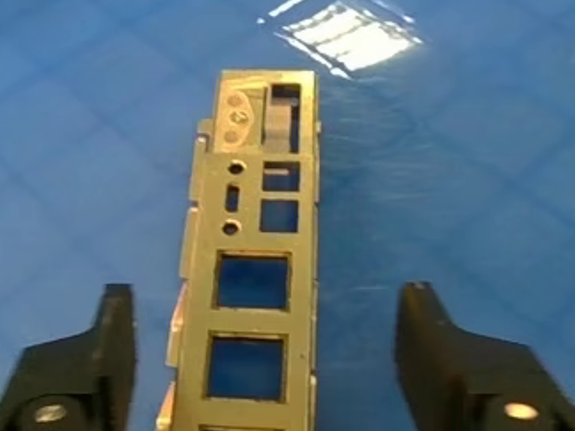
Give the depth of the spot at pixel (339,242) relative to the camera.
20.2 centimeters.
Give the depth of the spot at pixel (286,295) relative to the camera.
16.3 centimeters.
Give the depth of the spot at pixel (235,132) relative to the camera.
19.3 centimeters.
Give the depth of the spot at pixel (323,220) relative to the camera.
20.6 centimeters.
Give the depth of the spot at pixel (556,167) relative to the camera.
21.7 centimeters.
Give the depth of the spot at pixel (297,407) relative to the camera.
14.2 centimeters.
